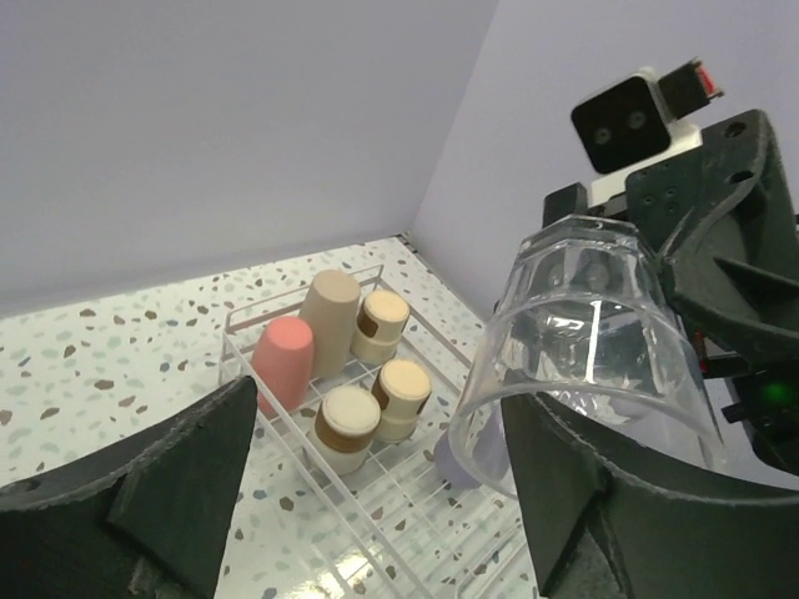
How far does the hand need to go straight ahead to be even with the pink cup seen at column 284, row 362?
9.1 inches
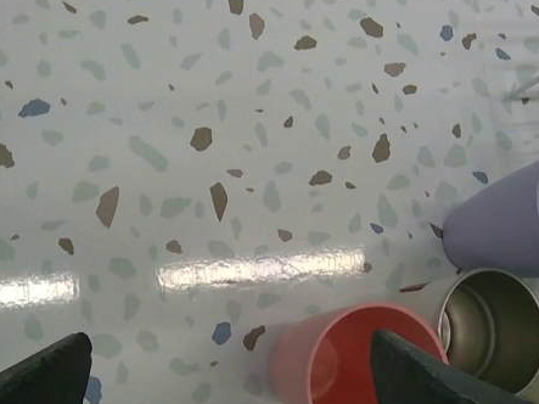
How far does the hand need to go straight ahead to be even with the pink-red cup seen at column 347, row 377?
2.8 inches
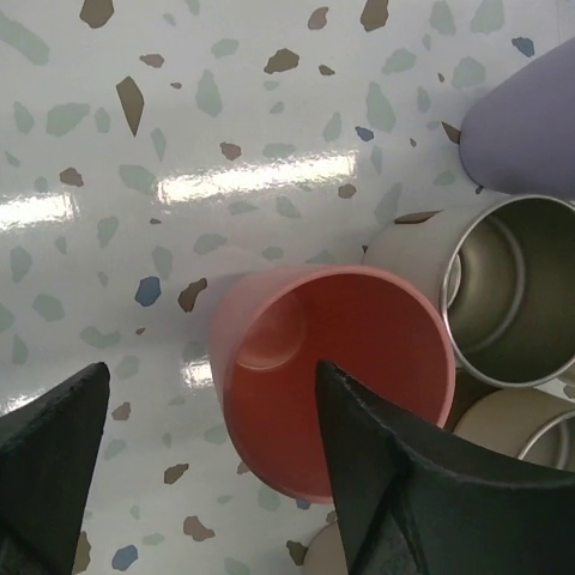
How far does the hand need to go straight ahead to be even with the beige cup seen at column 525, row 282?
2.9 inches
